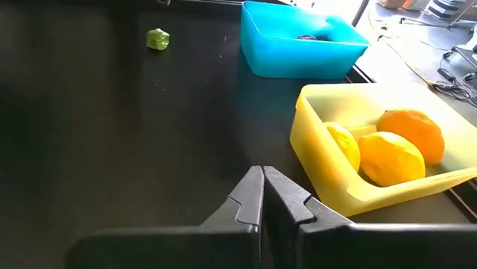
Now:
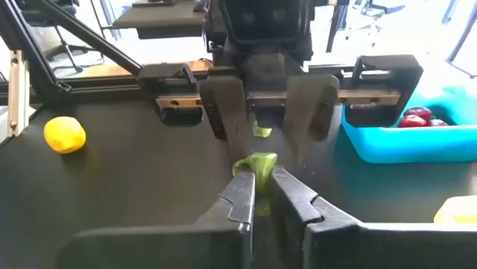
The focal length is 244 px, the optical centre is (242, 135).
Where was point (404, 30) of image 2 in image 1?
out of view
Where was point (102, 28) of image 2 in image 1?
out of view
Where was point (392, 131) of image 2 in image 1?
[277, 40]
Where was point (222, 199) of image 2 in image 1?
on the gripper
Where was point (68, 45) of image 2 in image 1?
out of view
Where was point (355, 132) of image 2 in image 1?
[249, 48]
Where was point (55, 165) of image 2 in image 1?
out of view
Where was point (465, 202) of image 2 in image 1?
[320, 89]
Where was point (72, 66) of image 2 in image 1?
out of view
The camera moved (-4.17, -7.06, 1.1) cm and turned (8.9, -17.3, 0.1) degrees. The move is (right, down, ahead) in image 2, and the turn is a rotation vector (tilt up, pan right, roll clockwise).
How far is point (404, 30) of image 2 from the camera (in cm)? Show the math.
In image 1: out of view, so can't triangulate
Estimated depth ≈ 334.7 cm
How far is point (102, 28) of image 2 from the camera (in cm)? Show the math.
In image 1: out of view, so can't triangulate
Estimated depth ≈ 280.9 cm
